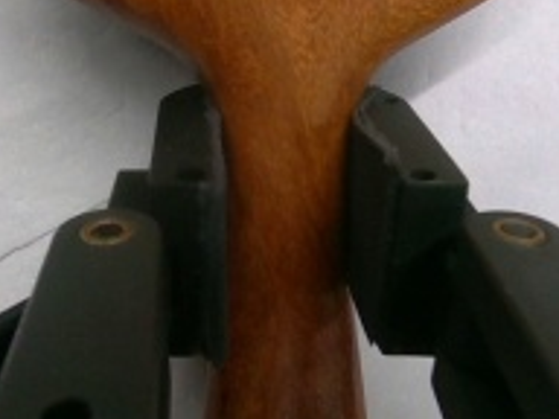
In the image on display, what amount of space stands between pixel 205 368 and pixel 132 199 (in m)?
0.03

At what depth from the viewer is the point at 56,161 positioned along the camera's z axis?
10.7 centimetres

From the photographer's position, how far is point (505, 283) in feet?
0.23

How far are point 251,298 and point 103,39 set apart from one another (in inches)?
2.16

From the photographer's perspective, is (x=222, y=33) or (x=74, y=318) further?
(x=222, y=33)

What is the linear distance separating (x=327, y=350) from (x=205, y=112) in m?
0.04

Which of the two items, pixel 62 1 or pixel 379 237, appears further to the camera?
pixel 62 1

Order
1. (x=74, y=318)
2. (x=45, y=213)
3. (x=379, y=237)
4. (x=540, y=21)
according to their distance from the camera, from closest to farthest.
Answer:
(x=74, y=318)
(x=379, y=237)
(x=45, y=213)
(x=540, y=21)

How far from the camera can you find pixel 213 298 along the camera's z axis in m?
0.08

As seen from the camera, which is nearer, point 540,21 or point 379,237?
point 379,237

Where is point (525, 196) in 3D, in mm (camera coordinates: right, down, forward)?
(46, -3, 123)

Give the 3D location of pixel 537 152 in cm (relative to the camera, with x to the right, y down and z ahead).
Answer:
(4.9, -1.1, 12.4)

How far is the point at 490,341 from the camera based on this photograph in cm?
7.2

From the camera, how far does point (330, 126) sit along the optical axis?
9.0cm

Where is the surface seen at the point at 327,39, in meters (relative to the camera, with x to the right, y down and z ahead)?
(0.006, -0.023, 0.087)

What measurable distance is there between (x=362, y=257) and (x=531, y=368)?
31mm

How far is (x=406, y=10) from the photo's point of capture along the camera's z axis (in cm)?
8.9

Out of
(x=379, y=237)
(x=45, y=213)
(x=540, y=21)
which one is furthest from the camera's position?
(x=540, y=21)

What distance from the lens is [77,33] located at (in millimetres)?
109

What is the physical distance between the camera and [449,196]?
0.08 m

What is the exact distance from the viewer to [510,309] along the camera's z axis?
0.07 metres

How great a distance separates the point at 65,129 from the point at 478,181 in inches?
3.01
